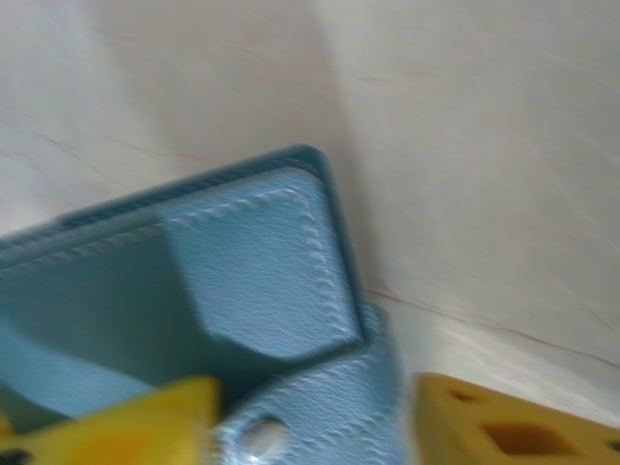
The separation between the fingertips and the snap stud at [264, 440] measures 0.5 inches.
